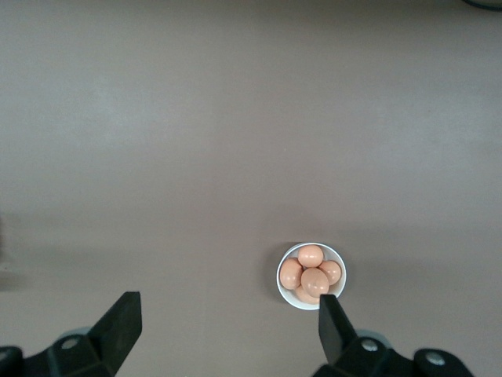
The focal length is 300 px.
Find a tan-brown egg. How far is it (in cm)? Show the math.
Position in the image: (314, 280)
Edges: (304, 289), (325, 275)
Size in pixels = sqrt((325 - 304)^2 + (289 - 275)^2) = 25 px
Real size: about 4.1 cm
Distance from the camera = focal length * real size / size in pixels = 300 * 4.1 / 25 = 49.2 cm
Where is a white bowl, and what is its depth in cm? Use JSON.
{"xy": [330, 254], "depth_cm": 53.2}
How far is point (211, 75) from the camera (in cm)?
51.8
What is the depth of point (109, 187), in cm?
53.6
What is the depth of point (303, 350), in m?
0.576
